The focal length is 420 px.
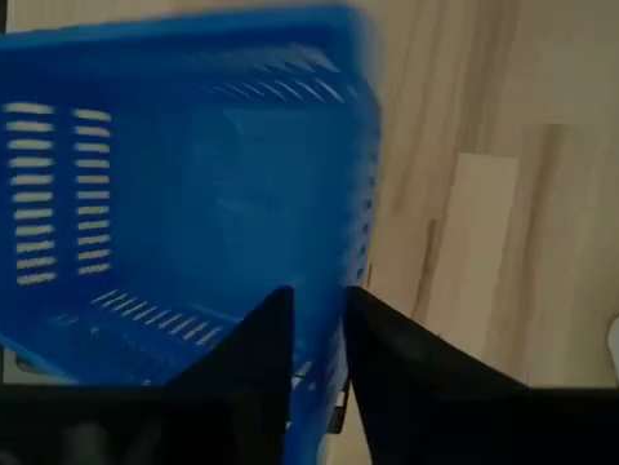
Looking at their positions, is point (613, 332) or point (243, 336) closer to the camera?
point (243, 336)

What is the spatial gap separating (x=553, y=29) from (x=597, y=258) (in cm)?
15.8

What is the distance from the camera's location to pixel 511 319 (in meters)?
0.309

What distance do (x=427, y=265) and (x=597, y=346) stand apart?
13.0 cm

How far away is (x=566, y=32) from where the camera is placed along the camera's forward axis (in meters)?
0.285

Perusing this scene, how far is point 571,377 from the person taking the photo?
1.008ft

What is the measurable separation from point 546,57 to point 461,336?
0.202 m

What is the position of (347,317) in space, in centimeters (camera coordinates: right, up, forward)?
(0.9, -2.0, 10.1)

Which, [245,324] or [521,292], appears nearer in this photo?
[245,324]

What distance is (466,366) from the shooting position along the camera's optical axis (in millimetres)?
67

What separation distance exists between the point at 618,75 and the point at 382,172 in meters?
0.163

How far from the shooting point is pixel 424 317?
12.54 inches

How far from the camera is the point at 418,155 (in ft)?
1.007

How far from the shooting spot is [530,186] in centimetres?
29.8

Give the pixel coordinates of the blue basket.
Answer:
[170,194]

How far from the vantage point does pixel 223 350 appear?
0.227 feet

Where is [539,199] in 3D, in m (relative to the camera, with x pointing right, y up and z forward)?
(0.160, 0.023, 0.298)

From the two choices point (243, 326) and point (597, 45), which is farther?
point (597, 45)
